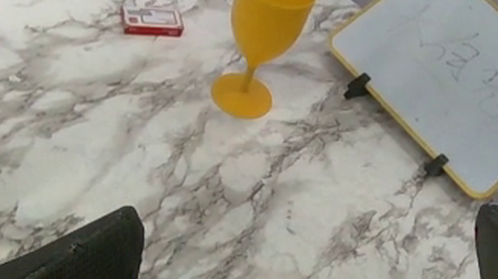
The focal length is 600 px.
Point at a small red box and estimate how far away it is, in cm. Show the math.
Location: (152, 18)
Endpoints: (123, 19), (180, 21)
Span in pixels = sqrt((180 - 123)^2 + (21 - 19)^2) = 57 px
Real span: about 6.9 cm
Distance = focal length * real span / span in pixels = 600 * 6.9 / 57 = 72.6 cm
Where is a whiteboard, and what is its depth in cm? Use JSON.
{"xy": [482, 97], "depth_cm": 75.7}
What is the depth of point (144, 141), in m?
0.622
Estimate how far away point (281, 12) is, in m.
0.584
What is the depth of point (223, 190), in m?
0.619
